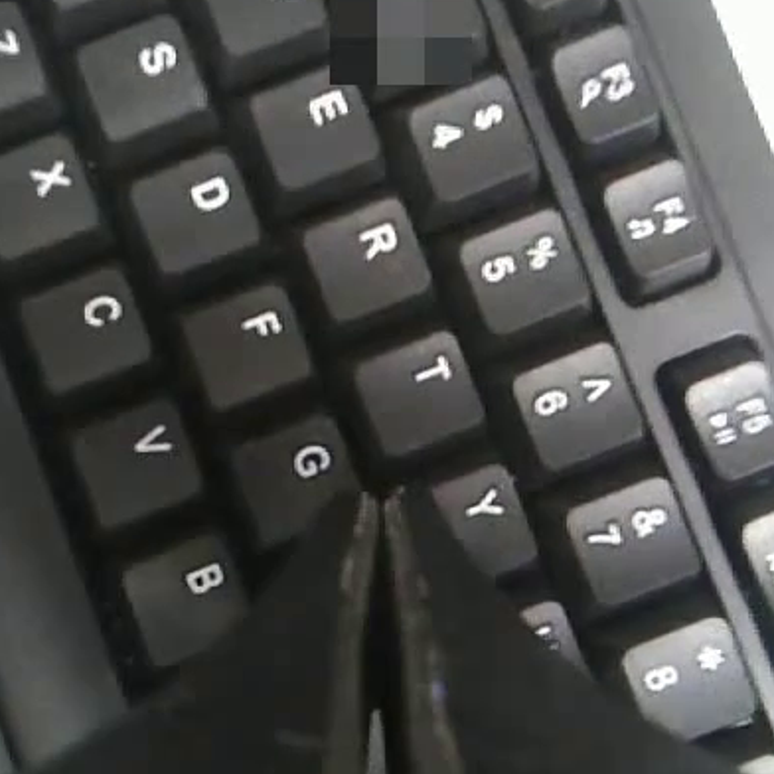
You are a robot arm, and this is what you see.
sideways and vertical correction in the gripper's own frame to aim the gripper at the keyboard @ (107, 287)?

Move 3.6 centimetres to the left and 3.5 centimetres up.

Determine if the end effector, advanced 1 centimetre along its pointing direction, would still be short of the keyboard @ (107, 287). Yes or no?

Yes.

